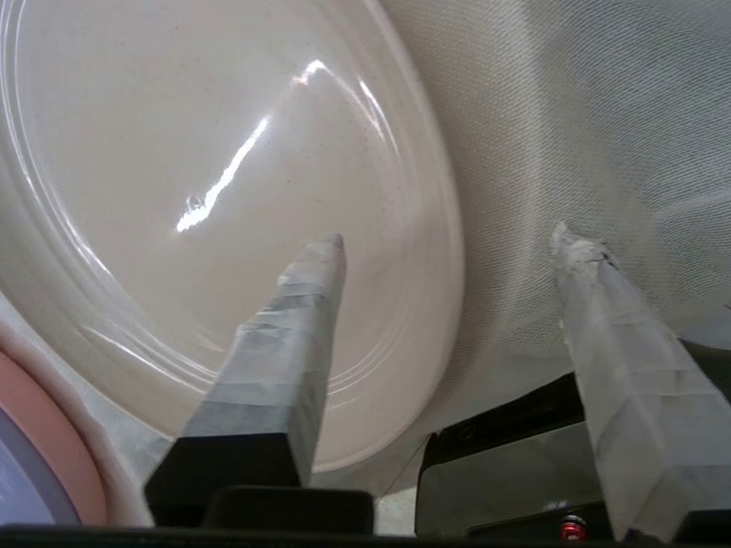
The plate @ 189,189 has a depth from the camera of 0.174 meters.
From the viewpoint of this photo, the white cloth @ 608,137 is 0.111 meters away.
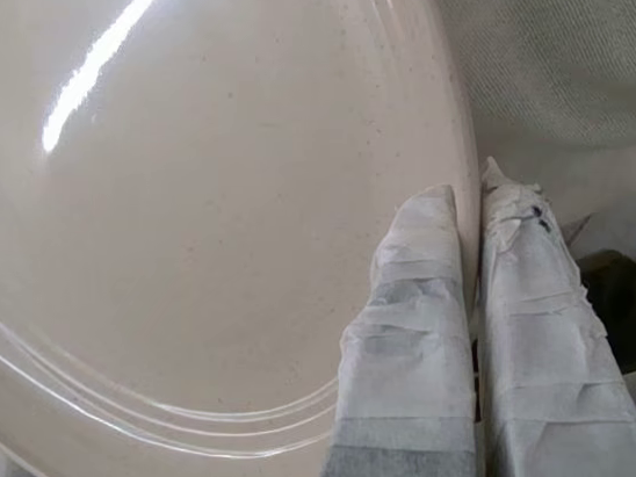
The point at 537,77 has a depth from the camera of 0.165 meters.
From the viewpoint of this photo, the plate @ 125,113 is 0.192 meters away.
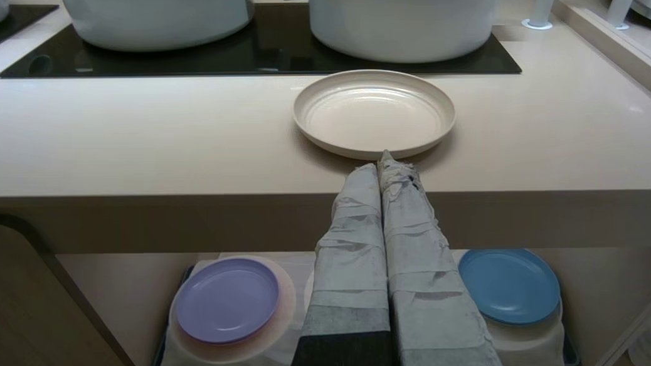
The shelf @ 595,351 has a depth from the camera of 0.663 meters.
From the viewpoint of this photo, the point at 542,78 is 0.579 meters away.
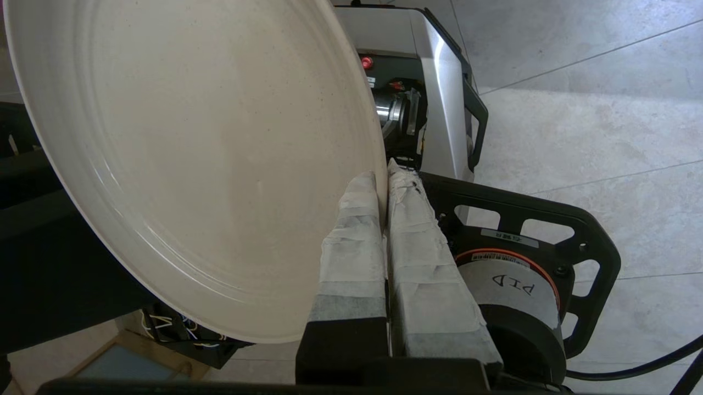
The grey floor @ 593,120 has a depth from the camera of 0.931 meters.
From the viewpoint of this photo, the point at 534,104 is 0.968 meters away.
